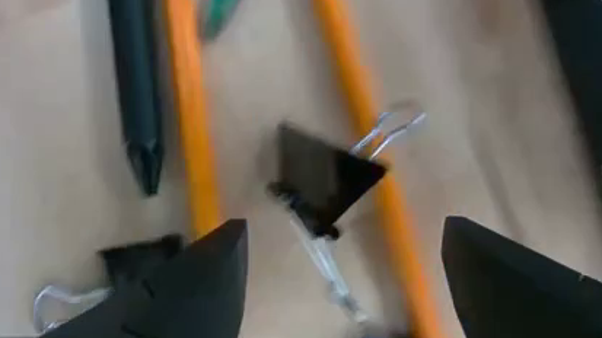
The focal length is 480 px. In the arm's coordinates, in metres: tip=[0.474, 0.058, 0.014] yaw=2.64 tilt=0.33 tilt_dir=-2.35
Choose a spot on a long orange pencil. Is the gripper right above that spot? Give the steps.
Long orange pencil: at (204, 216)
Where the gripper would land: (343, 228)
Gap right in the picture ≈ -0.036 m
Gap up in the picture ≈ 0.004 m
Picture right, in the arm's axes = (cos(yaw), sin(yaw)) = (cos(2.64), sin(2.64)) = (-0.877, 0.481)
Picture up, in the arm's axes = (-sin(yaw), cos(yaw)) = (-0.481, -0.877)
Move = gap right × picture right + gap up × picture up = -0.036 × (-0.877, 0.481) + 0.004 × (-0.481, -0.877) = (0.030, -0.021) m
Goal = tip + move = (0.474, 0.058) + (0.030, -0.021) = (0.504, 0.037) m
Distance to move = √(0.030² + (-0.021)²) = 0.037 m
Lined up (within 0.02 m)? 0.037 ≥ 0.02, so no
